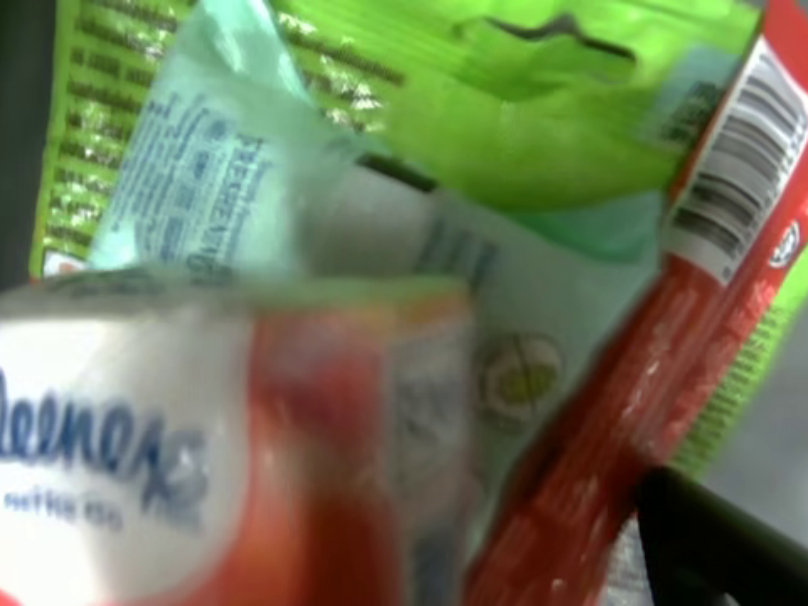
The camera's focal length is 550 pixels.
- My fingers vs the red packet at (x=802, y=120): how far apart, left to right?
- 7 centimetres to the right.
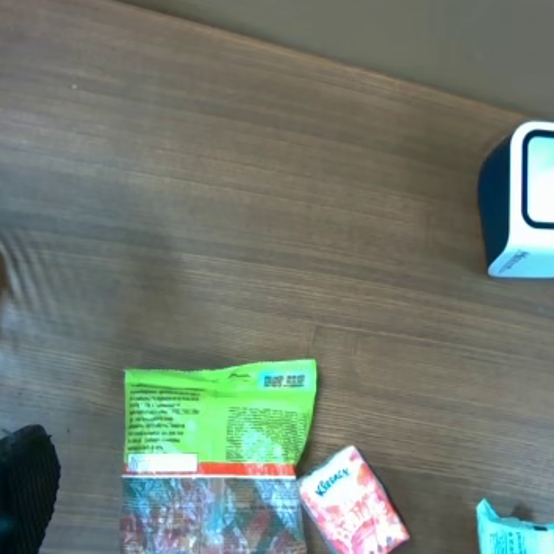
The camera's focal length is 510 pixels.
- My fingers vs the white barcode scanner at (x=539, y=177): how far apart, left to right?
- 19 centimetres to the right.
